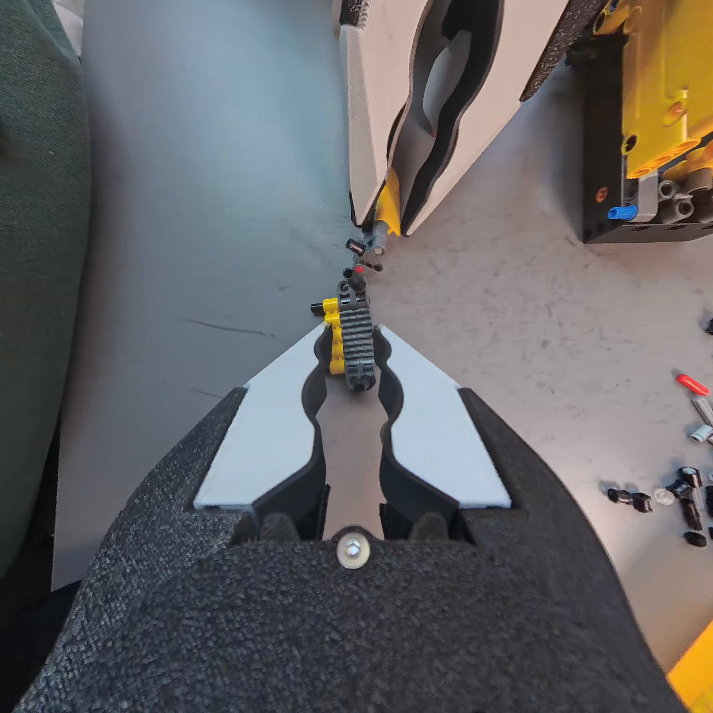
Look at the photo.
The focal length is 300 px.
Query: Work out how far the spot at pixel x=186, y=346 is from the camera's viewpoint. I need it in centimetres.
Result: 16.2 cm.
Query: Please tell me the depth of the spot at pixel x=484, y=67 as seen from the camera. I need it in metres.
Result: 0.106 m.
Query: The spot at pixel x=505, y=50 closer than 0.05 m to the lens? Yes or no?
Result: No.
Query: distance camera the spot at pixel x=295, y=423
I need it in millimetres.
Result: 82 mm.
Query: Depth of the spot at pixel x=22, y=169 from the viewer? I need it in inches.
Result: 4.7 in.
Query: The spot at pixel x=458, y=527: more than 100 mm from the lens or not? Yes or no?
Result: No.
